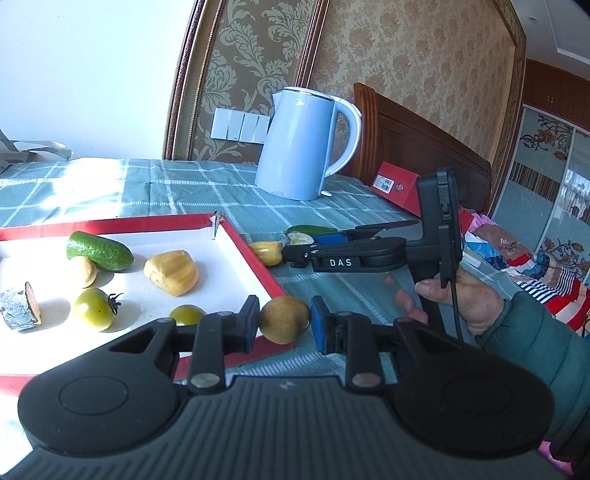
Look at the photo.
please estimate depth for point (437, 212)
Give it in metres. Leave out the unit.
0.194
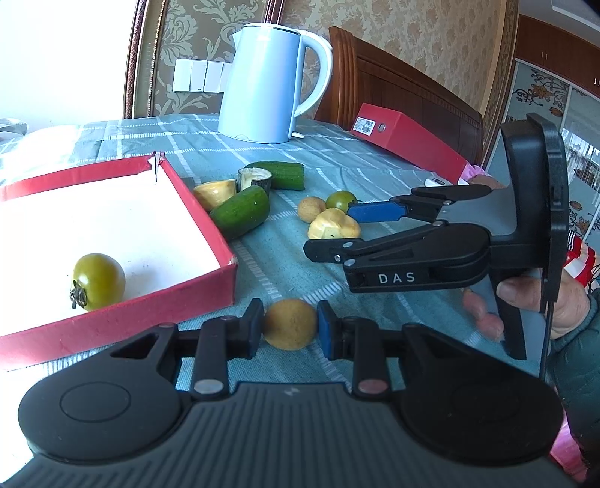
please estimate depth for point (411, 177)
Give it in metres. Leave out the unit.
0.527
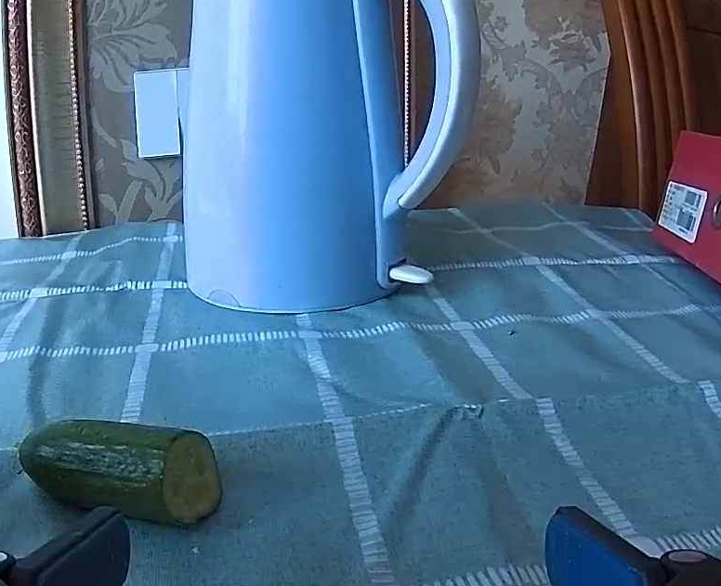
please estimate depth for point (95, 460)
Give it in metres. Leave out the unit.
0.222
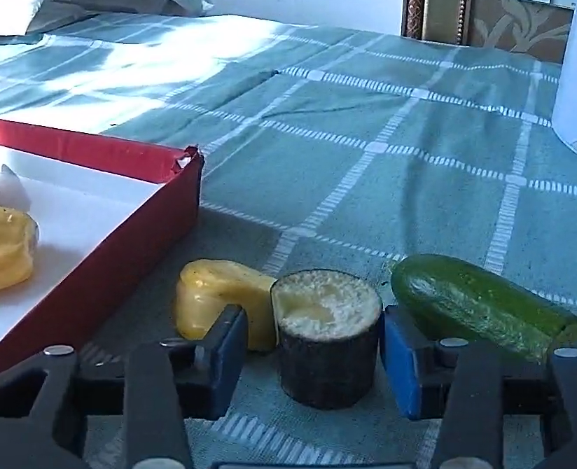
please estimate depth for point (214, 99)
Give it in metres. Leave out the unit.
0.391
